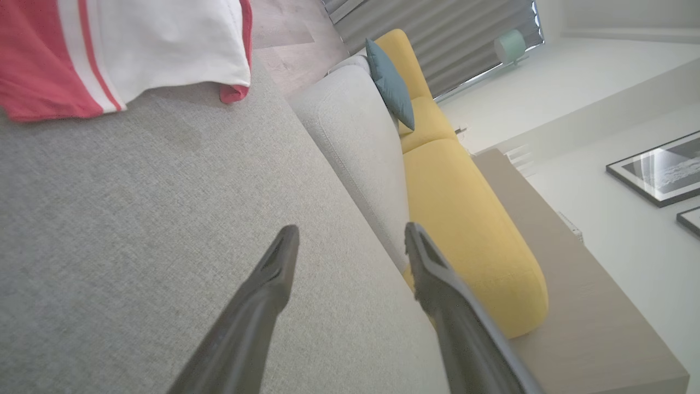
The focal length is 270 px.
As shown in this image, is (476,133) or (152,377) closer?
(152,377)

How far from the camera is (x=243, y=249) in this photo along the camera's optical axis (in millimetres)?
214

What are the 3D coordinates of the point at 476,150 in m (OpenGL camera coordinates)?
(0.914, 0.421, -1.921)

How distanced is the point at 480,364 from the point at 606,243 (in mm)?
1644

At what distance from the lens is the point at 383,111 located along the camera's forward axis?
1.341 meters

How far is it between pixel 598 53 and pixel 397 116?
6.417 feet

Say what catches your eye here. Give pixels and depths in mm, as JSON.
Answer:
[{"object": "teal pillow", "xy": [391, 81], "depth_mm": 1633}]

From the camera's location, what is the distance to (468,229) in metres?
0.896

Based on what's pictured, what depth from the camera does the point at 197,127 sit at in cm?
22.0

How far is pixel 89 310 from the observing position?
0.124 meters

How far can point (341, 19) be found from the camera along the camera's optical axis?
3127 mm

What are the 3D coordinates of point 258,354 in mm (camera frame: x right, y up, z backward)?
(-23, -37, -67)

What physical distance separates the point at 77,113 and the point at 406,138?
6.059 ft

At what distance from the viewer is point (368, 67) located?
164.3cm

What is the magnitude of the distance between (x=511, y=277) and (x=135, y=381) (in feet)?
2.683

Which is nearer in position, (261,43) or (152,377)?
(152,377)

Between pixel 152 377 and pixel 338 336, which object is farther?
pixel 338 336

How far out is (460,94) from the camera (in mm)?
3084
